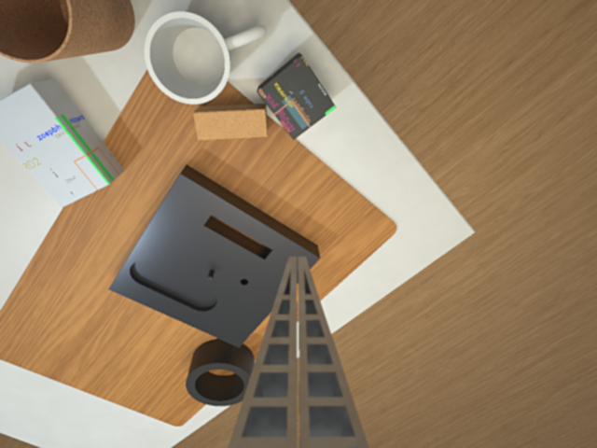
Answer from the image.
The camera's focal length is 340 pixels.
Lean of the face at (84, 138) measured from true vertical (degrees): 0
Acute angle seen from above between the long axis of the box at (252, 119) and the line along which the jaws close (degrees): 2
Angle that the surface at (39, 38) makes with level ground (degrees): 89
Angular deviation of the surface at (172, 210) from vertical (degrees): 90
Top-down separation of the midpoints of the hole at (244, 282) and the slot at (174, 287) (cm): 9.2
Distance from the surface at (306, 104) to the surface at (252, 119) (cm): 5.8
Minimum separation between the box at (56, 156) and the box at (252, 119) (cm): 10.8
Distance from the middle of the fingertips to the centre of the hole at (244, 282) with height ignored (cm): 19.5
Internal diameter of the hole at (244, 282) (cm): 1.1
